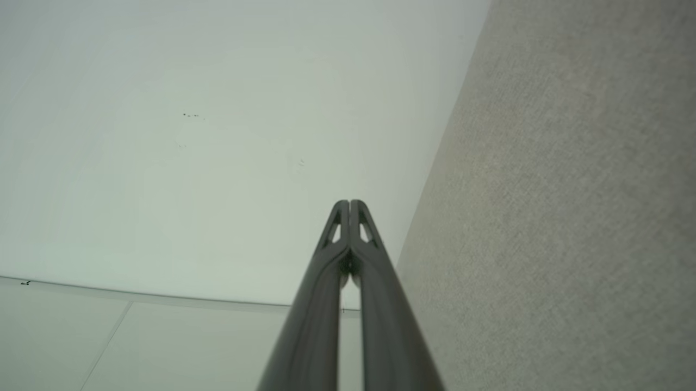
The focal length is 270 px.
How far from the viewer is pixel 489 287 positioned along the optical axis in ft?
0.75

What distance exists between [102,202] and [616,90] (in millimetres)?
943

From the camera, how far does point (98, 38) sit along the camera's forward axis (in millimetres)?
498

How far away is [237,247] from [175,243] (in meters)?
0.17

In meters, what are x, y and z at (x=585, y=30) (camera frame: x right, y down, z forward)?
(0.150, -0.101, 0.158)

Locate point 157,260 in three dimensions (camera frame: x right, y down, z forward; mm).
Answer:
(-551, 200, 764)

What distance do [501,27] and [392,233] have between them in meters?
0.58

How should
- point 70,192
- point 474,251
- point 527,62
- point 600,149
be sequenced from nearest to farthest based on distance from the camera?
point 600,149 → point 527,62 → point 474,251 → point 70,192

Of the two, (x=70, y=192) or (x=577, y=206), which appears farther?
(x=70, y=192)

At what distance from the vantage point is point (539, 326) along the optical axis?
0.17 meters

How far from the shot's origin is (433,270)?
35.9 cm

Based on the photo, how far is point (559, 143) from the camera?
0.17 m

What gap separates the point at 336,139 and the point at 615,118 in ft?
1.67

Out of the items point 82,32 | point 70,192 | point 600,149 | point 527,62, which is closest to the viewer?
point 600,149

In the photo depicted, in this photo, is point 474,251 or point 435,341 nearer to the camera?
point 474,251

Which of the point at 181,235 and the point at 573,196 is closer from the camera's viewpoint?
the point at 573,196

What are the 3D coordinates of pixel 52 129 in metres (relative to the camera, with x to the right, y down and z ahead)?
(-0.649, -0.139, 0.556)

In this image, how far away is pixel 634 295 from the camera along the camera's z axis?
0.12 m

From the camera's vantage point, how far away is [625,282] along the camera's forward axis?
12.7cm

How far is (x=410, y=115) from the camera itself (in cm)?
57.3

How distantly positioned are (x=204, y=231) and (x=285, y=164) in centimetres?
29.6

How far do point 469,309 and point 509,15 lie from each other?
0.931 ft

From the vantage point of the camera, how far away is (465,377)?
252mm
